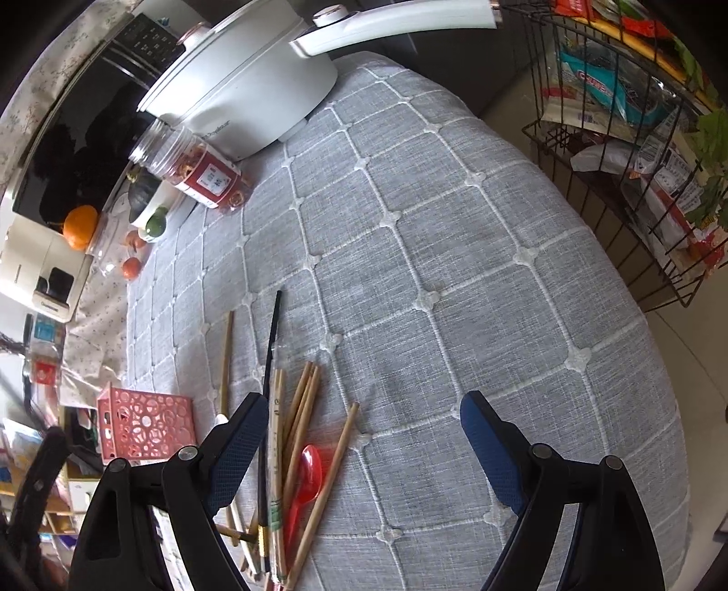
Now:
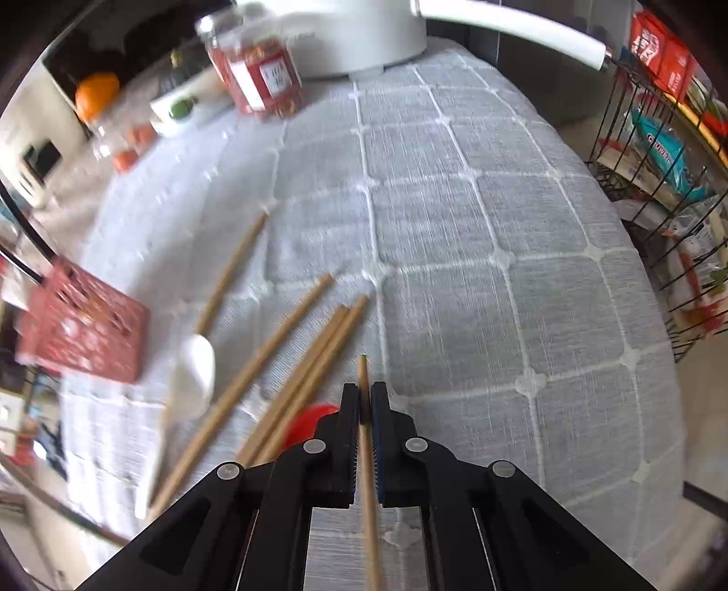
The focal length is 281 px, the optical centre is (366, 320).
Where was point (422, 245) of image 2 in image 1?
[359, 309]
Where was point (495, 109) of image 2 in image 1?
[407, 126]
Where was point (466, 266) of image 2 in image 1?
[395, 318]
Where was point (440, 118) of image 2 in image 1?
[358, 163]
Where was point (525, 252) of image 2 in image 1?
[448, 285]
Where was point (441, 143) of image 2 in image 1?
[362, 195]
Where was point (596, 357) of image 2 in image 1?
[535, 369]
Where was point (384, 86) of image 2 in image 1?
[308, 143]
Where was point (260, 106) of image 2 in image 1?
[214, 206]
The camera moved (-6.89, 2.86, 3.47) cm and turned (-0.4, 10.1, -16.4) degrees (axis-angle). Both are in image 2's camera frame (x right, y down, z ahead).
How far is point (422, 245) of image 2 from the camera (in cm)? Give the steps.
Same point in image 1: (359, 309)
Lens distortion: small
Without the rotation = (359, 309) rotated by (0.4, -10.1, 16.4) degrees = (313, 298)
Parallax in x = 313 - 422 = -109 px
Pixels from centre = 313 - 366 = -53 px
Depth = (focal length * move right - pixels from centre * move ahead) / parallax = (281 * (-6.89) - (-53) * 3.47) / (-109) = (-1936.09 - (-183.91)) / (-109) = -1752.18 / (-109) = 16.1 cm
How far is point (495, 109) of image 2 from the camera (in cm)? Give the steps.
Same point in image 1: (407, 126)
Lens distortion: too large to triangulate
Depth: about 18.6 cm
